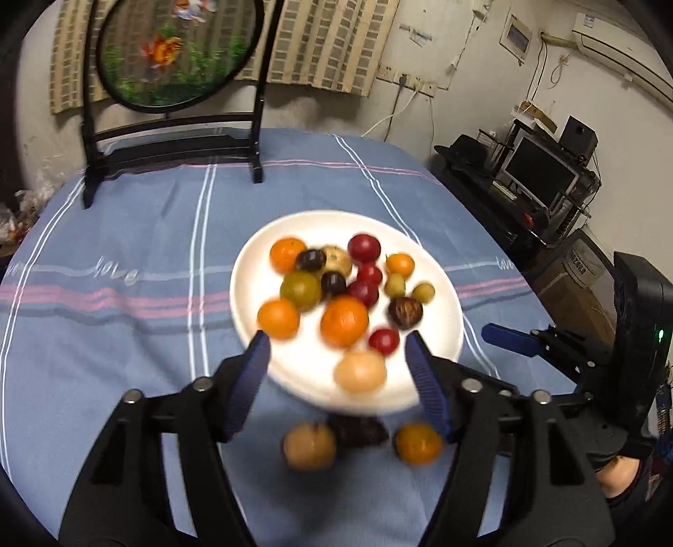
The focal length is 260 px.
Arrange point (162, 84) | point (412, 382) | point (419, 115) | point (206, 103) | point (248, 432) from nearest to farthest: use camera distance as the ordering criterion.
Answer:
point (248, 432)
point (412, 382)
point (162, 84)
point (206, 103)
point (419, 115)

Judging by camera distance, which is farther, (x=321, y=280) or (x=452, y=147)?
(x=452, y=147)

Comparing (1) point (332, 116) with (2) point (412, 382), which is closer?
(2) point (412, 382)

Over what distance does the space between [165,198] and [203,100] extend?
0.184 meters

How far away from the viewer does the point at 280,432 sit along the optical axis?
17.8 centimetres

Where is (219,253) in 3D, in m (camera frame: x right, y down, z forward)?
(-0.140, -0.016, 0.290)

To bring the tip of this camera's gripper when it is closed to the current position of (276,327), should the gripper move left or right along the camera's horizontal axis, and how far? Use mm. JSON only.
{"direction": "left", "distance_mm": 49}

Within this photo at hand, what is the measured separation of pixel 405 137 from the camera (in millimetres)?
1185

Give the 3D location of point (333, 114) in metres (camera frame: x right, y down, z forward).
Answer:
(-0.009, -0.683, 1.015)

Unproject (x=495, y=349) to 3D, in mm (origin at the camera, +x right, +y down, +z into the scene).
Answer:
(211, 109, 282)

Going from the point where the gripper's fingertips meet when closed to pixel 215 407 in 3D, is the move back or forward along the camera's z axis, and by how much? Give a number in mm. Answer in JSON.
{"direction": "back", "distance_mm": 64}

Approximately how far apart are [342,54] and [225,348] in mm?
995

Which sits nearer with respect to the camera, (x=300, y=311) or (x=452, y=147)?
(x=300, y=311)

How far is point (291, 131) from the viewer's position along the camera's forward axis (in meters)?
0.596

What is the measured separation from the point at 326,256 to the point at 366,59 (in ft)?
3.095

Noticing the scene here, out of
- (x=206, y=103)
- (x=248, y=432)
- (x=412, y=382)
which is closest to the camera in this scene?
(x=248, y=432)

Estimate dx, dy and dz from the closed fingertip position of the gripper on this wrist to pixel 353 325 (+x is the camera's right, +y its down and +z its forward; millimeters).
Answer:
(15, 15, 86)

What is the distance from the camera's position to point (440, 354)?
24.5cm

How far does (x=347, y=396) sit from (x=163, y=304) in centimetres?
20.5

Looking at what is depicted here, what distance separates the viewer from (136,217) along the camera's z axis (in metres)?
0.291

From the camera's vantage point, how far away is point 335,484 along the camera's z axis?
0.154m

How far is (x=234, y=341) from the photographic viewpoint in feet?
0.730

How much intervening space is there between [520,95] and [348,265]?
176.8 centimetres

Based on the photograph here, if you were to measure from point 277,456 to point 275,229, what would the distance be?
0.240 m

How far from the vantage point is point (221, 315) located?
235 mm

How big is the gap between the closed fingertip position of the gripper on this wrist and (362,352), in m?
0.093

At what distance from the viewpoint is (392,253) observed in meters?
0.346
